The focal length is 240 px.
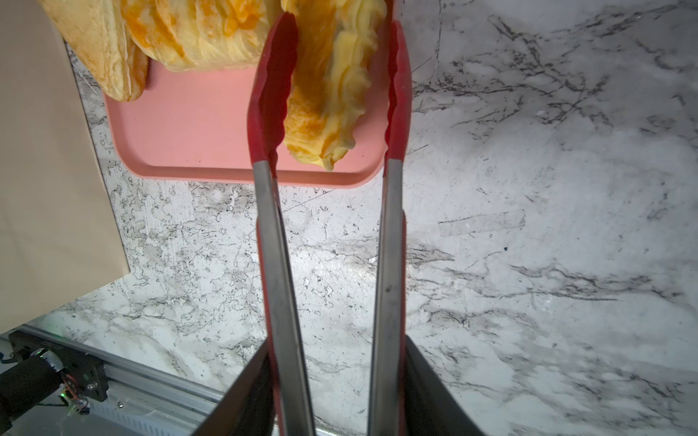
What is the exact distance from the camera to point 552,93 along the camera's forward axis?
156 mm

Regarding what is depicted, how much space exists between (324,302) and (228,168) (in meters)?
0.149

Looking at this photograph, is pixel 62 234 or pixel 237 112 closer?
pixel 237 112

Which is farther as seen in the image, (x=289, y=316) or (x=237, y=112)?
(x=237, y=112)

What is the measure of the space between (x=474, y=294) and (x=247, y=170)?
217mm

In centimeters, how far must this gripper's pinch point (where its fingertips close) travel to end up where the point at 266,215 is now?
5.5

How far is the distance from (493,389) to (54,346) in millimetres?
598

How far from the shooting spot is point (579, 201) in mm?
165

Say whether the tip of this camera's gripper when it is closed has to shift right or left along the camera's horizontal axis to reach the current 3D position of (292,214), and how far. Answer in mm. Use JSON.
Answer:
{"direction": "left", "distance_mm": 41}

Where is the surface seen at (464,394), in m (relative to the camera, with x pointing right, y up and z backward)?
(0.115, -0.156, -0.221)

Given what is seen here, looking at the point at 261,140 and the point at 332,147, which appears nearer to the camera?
the point at 261,140

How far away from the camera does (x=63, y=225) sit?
0.816 feet

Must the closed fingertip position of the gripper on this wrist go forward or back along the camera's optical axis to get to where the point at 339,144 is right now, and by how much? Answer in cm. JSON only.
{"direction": "forward", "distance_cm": 6.4}

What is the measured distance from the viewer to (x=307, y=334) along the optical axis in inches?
9.91

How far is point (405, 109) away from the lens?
117 millimetres

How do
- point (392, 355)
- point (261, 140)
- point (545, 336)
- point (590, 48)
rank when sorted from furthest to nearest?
1. point (545, 336)
2. point (590, 48)
3. point (261, 140)
4. point (392, 355)

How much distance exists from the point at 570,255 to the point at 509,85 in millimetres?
121

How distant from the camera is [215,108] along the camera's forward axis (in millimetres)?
215

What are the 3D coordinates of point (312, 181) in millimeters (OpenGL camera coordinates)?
(-21, 22, -201)

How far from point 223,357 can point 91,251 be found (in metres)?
0.183

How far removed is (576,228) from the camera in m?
0.169

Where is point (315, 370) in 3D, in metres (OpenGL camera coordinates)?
(-0.024, -0.160, -0.260)

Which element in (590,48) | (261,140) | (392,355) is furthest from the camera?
(590,48)

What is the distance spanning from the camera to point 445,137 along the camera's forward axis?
0.177 meters

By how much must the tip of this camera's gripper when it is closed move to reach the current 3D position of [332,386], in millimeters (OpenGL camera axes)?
(-6, -126, -165)

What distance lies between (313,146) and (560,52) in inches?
6.39

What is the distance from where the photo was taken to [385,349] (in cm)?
8.4
